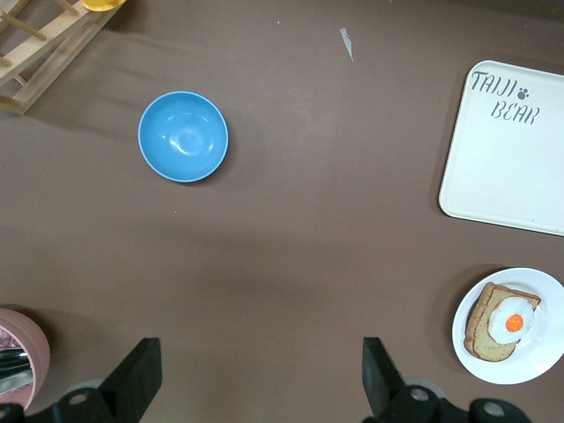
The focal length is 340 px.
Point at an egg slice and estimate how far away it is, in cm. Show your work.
Pixel: (512, 319)
Edges: (495, 340), (526, 300)
Span in the image = √((526 - 495)² + (340 - 300)²) = 51 px
Real span ≈ 8.7 cm
Distance from the camera = focal length × real span / span in the image = 340 × 8.7 / 51 = 58.0 cm
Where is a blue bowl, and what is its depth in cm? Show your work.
Pixel: (182, 136)
Edges: (138, 136), (227, 136)
Span in the image = 227 - 138 = 89 px
Real span ≈ 13.4 cm
Distance from the camera = focal length × real span / span in the image = 340 × 13.4 / 89 = 51.2 cm
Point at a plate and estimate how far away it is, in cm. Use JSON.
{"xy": [539, 350], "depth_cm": 61.6}
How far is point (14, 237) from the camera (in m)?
0.570
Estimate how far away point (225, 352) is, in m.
0.615
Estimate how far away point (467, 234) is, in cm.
60.5
